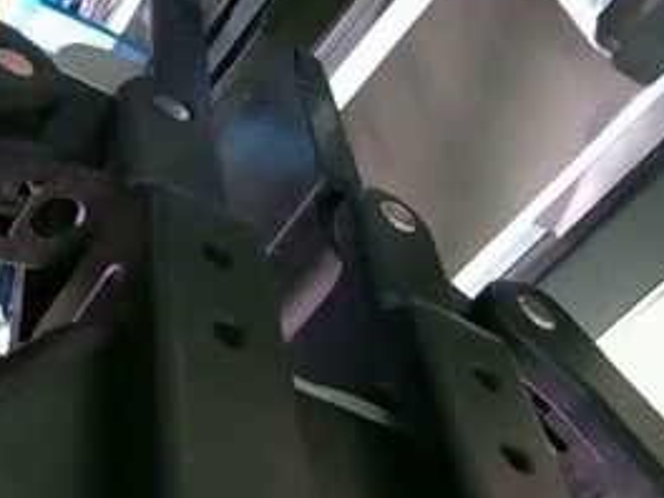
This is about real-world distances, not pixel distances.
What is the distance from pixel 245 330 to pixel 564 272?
0.113m

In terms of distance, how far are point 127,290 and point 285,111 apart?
0.062 m

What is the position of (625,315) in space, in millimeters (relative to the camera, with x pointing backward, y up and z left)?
(-195, -11, -52)

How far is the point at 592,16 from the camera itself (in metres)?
0.174

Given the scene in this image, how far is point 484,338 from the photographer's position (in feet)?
0.348

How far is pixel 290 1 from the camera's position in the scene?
0.171 meters

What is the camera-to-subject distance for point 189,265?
0.088 metres

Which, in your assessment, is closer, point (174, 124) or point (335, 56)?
point (174, 124)

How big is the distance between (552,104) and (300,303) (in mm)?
109

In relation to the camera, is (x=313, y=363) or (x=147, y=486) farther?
(x=313, y=363)

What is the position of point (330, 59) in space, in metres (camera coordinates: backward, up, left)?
(-0.180, 0.034, 0.000)

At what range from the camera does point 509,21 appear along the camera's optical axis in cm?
26.2

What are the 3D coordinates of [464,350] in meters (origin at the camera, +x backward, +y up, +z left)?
(-0.101, -0.010, -0.012)

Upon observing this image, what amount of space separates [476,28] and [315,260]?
167mm

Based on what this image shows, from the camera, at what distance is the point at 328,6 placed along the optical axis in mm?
172

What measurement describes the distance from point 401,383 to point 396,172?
0.619 feet

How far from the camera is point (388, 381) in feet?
0.337

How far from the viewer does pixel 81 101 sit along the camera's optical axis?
11.1cm

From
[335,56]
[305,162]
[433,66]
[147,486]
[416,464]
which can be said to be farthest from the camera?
[433,66]

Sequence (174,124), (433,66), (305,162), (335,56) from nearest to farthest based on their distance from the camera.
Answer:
1. (174,124)
2. (305,162)
3. (335,56)
4. (433,66)

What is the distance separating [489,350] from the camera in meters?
0.104

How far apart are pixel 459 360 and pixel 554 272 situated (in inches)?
3.65

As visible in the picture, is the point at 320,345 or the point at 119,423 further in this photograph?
the point at 320,345
